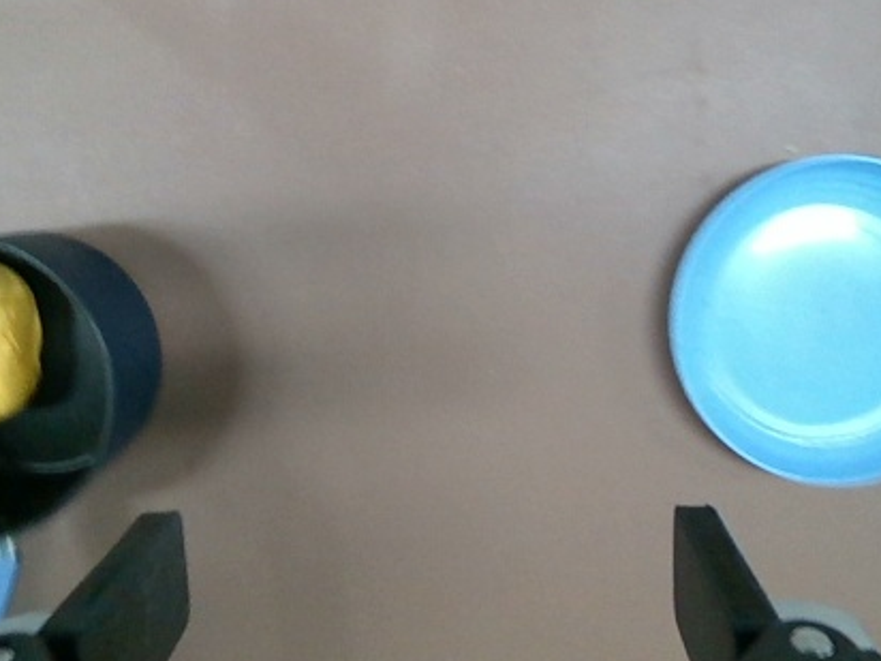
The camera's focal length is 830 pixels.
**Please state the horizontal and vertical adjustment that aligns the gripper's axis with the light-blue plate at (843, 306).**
Right 234mm / down 33mm.

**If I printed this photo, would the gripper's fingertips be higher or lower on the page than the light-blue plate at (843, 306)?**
Lower.

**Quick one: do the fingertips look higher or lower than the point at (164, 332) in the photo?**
Lower.

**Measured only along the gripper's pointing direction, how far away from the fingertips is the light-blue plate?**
337mm.

